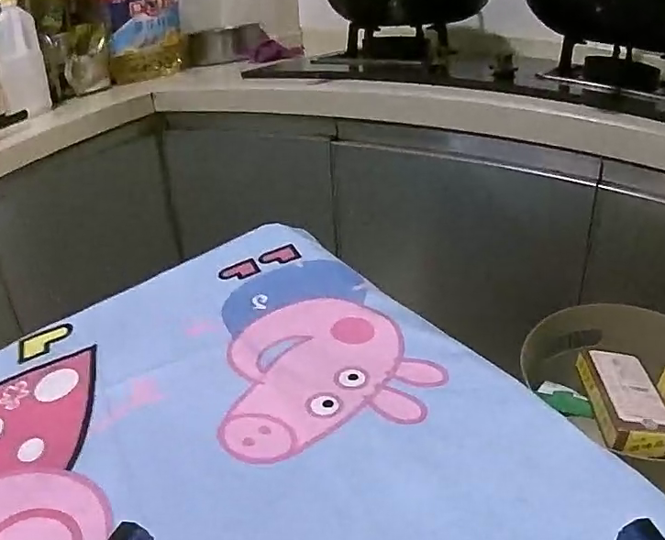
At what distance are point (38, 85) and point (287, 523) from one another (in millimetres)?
1004

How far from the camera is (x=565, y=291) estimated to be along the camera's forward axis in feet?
2.259

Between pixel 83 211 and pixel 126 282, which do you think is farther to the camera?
pixel 126 282

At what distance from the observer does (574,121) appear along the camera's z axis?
1.949 feet

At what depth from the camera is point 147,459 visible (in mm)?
345

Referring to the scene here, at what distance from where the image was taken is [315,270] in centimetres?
52.7

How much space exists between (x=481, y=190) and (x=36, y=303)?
2.358 feet

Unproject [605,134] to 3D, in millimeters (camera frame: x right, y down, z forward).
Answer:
(305, -166, 578)

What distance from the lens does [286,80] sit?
0.865m

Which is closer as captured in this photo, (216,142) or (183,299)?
(183,299)

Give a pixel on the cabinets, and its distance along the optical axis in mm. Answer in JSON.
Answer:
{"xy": [463, 214], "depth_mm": 735}

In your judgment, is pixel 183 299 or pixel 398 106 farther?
pixel 398 106

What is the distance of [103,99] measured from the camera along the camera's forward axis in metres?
0.982

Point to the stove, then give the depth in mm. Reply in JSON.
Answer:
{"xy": [502, 68], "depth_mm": 743}

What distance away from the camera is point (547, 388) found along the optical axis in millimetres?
448

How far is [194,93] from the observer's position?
918mm

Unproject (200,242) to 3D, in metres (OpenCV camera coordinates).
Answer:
(-0.255, -0.057, 1.073)

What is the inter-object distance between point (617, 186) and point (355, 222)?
0.387 m

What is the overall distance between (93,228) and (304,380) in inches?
26.97
